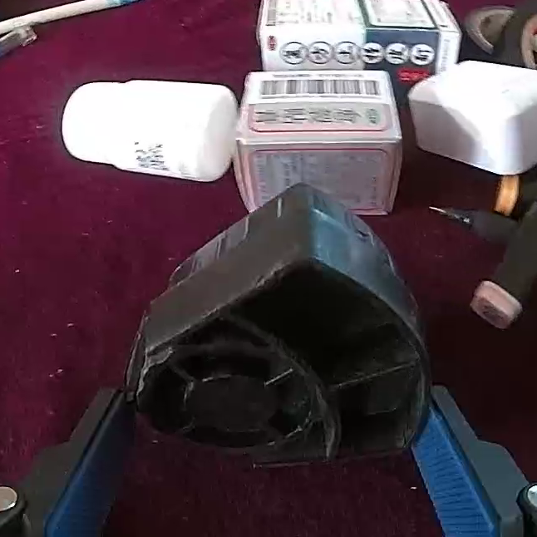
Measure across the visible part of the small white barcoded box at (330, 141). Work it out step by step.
Actual size ≈ 4.7 cm
Edges: (237, 140), (401, 143)
Size in the image = √((401 - 237)² + (143 - 140)²) = 164 px
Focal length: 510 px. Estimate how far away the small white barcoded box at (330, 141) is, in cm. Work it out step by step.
Depth = focal length · actual size / size in the image = 510 · 4.7 / 164 = 14.6 cm
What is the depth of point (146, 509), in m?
0.119
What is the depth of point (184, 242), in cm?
16.7
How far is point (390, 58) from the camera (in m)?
0.181
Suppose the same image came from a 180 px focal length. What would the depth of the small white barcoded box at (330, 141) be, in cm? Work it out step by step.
Depth = focal length · actual size / size in the image = 180 · 4.7 / 164 = 5.2 cm
